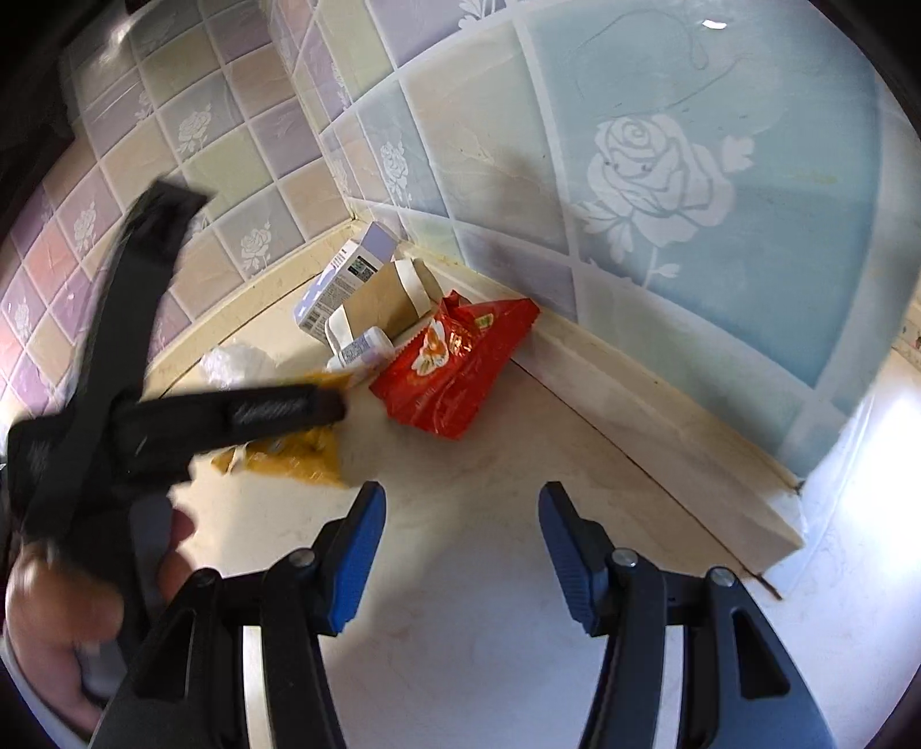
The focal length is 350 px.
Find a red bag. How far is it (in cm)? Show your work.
Location: (436, 386)
Endpoints: (408, 424), (484, 302)
Apparent span = sqrt((484 - 408)**2 + (424 - 302)**2) = 144 px
Real span ~ 7.4 cm
Distance from the camera = focal length * real span / apparent span = 350 * 7.4 / 144 = 18.0 cm
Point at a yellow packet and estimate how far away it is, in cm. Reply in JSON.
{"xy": [305, 456], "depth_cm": 17.0}
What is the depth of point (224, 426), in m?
0.087
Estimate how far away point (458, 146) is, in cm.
13.4
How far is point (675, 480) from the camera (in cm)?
11.9
